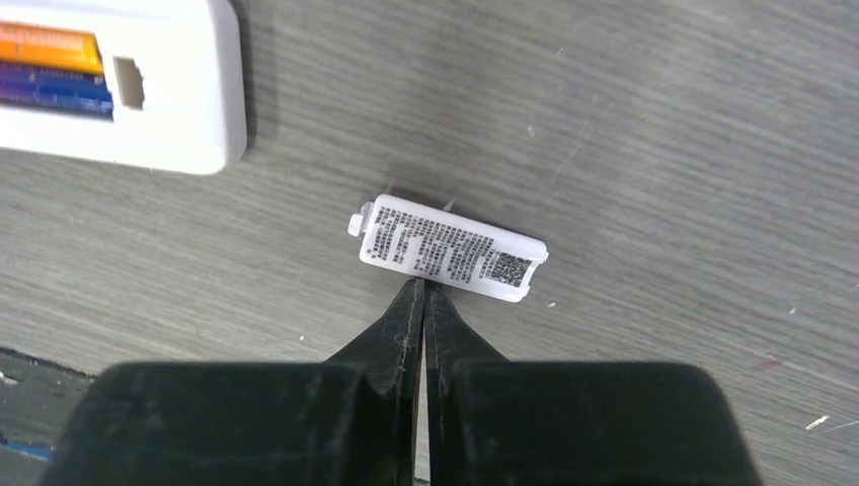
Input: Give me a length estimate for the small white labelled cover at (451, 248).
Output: 6.0 cm
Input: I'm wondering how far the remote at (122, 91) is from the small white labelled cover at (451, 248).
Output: 9.7 cm
